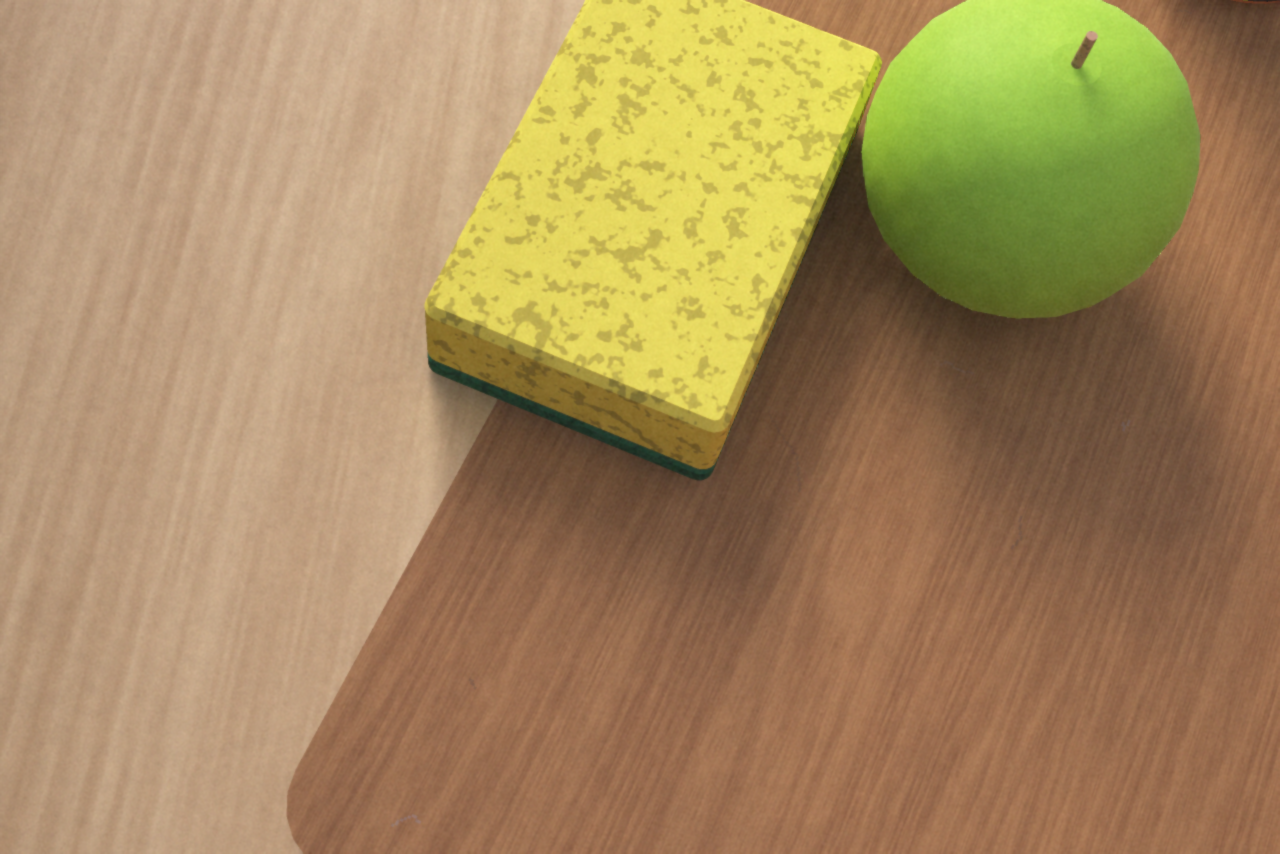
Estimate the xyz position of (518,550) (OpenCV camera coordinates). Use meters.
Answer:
(-0.028, 0.028, 0.385)

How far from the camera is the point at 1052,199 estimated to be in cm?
36.4

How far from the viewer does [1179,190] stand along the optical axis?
37.6 cm

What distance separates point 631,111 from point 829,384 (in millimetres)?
81

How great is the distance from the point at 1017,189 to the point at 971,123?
18 mm

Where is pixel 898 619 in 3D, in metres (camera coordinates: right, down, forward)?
(0.060, 0.044, 0.387)

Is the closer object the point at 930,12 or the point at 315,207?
the point at 315,207

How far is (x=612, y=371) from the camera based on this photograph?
0.371 metres

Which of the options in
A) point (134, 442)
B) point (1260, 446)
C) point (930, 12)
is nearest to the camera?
point (134, 442)

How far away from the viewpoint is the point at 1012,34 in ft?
1.215

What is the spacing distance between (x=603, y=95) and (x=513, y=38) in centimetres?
5.5

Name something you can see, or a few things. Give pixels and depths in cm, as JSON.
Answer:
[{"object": "sponge", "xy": [650, 222], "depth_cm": 38.7}]

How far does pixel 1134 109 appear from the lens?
36.5 cm

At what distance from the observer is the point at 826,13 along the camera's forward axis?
45.5cm

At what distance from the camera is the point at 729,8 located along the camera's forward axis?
1.357ft

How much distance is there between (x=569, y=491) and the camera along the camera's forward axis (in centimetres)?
39.2

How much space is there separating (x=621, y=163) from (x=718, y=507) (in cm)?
8.4

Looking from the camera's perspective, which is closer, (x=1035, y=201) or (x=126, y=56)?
(x=1035, y=201)
